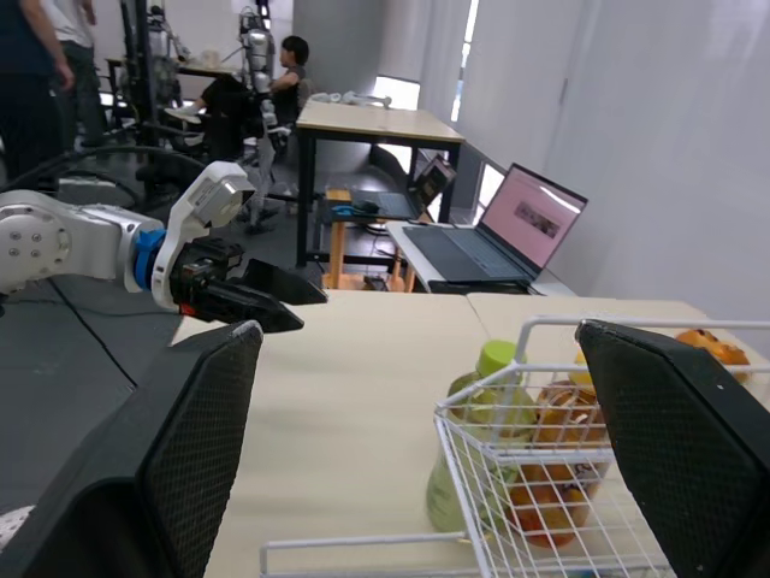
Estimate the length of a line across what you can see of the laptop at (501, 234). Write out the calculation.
True size ≈ 36.6 cm
Edge pixels: (439, 271), (574, 193)
Size in pixels = √((574 - 439)² + (271 - 193)²) = 156 px
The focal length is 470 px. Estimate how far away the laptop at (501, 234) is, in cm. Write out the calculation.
Depth = focal length · true size / size in pixels = 470 · 36.6 / 156 = 110.3 cm
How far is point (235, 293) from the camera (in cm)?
33.2
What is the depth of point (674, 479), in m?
0.07
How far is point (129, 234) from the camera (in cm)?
34.5
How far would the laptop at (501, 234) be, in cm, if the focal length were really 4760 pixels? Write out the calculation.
Depth = focal length · true size / size in pixels = 4760 · 36.6 / 156 = 1116.8 cm
